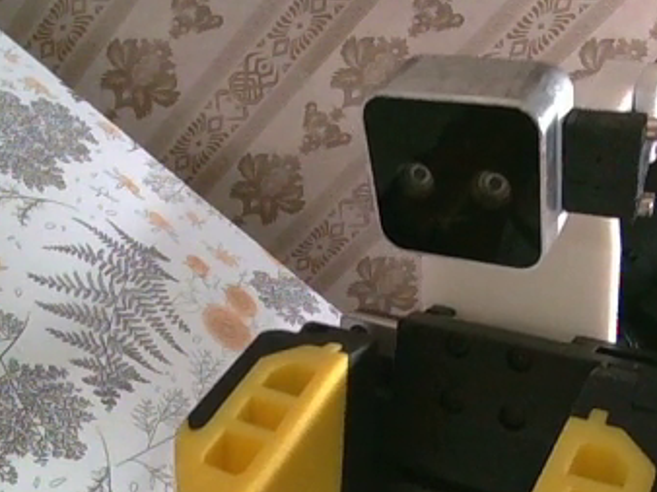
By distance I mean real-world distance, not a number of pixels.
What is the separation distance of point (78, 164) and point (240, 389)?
0.403 meters

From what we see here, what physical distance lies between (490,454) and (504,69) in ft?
0.301

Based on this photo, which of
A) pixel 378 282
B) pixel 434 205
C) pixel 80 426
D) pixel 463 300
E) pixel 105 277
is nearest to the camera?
pixel 434 205

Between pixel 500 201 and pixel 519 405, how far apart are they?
0.163 ft

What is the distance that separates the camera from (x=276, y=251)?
27.98 inches

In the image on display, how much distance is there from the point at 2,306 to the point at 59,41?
1.106ft

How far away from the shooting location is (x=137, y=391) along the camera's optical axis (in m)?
0.413

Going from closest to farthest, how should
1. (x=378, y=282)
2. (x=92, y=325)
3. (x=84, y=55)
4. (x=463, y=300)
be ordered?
(x=463, y=300), (x=92, y=325), (x=84, y=55), (x=378, y=282)

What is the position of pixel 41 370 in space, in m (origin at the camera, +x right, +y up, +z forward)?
(-0.139, -0.061, 0.377)

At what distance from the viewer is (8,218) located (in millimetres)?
444

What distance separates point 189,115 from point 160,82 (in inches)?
1.40

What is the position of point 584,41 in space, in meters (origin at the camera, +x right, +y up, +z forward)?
(0.208, 0.166, 0.609)

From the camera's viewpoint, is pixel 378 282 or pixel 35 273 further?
pixel 378 282

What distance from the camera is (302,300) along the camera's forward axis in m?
0.621

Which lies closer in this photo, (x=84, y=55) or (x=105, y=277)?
(x=105, y=277)

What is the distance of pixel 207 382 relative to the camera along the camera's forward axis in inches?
18.11

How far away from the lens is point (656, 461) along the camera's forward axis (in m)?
0.137

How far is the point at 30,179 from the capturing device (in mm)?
483

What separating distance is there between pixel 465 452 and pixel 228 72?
518mm

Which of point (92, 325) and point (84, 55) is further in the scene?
point (84, 55)

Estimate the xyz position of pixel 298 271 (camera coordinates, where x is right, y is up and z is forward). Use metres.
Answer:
(-0.027, -0.024, 0.717)

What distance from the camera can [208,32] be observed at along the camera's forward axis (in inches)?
25.18

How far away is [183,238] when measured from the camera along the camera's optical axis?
0.563 m
